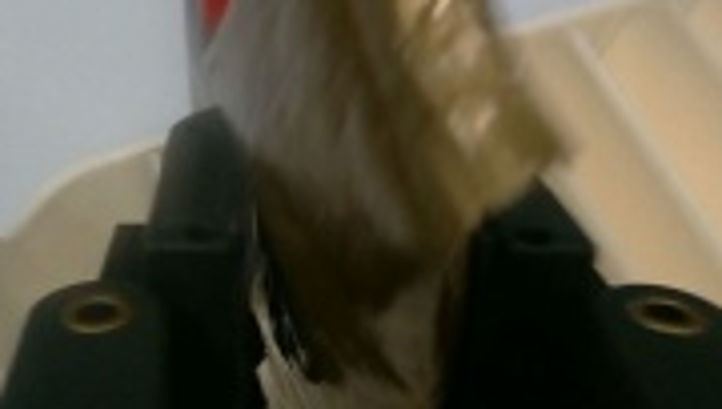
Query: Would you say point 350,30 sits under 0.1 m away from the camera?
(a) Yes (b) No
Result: (a)
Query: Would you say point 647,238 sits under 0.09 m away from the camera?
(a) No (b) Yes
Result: (a)
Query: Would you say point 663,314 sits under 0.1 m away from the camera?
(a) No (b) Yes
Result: (b)
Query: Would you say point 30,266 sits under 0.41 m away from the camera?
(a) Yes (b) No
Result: (a)
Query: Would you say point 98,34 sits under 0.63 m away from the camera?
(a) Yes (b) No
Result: (a)
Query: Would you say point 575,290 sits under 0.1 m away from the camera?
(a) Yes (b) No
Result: (a)
